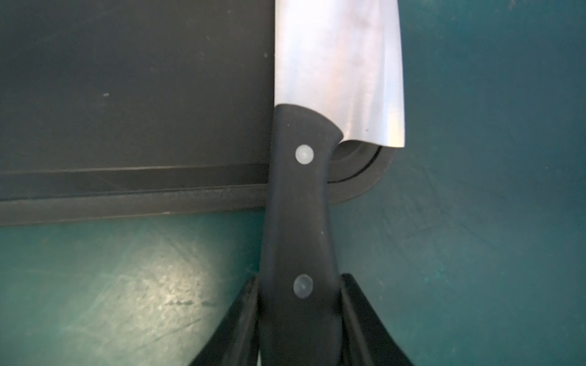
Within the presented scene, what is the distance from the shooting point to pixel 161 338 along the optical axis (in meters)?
0.097

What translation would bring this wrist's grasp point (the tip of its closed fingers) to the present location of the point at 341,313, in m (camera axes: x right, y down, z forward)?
(0.017, -0.006, -0.023)

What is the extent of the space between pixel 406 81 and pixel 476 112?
0.179 feet

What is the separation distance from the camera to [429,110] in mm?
128

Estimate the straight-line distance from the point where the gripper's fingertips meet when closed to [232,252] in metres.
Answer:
0.035

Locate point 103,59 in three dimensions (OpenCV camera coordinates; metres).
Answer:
(-0.089, -0.051, 0.096)

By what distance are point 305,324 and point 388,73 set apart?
11.9 cm

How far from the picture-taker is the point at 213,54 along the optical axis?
106 mm

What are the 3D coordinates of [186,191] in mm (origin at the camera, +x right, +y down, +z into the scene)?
(-52, 7, 100)

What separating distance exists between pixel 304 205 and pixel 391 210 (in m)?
0.065

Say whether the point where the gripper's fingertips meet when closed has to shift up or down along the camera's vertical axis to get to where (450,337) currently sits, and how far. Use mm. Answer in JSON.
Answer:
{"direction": "down", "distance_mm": 40}

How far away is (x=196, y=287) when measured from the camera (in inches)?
3.94

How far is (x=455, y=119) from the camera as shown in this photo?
0.132 meters

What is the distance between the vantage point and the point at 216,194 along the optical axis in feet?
0.334

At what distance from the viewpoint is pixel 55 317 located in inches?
3.52

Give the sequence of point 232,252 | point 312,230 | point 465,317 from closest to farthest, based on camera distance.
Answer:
point 312,230 → point 232,252 → point 465,317

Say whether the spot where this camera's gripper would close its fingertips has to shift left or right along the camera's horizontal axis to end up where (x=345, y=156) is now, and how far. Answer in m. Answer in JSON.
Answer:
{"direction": "right", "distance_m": 0.029}

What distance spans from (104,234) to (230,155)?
6.6 centimetres

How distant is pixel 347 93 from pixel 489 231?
126 mm

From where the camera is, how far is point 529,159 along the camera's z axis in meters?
0.142

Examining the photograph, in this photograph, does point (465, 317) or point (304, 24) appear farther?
point (465, 317)

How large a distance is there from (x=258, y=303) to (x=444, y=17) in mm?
191

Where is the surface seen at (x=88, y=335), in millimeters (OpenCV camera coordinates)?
(-91, 66, 92)

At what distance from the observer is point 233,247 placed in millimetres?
104

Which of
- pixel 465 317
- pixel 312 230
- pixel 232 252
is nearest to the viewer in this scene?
pixel 312 230

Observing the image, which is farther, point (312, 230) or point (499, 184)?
point (499, 184)
